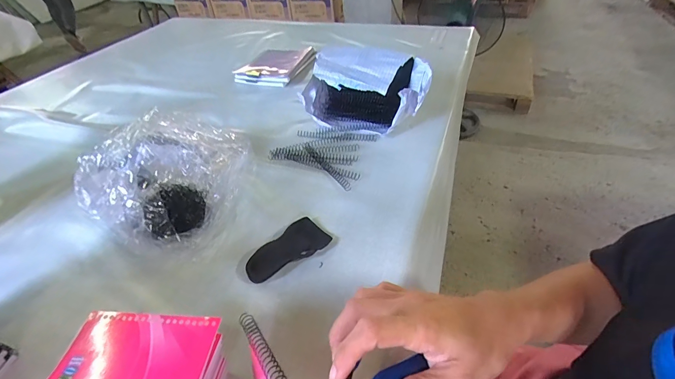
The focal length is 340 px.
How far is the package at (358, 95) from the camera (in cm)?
68.7
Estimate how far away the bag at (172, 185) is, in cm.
53.0
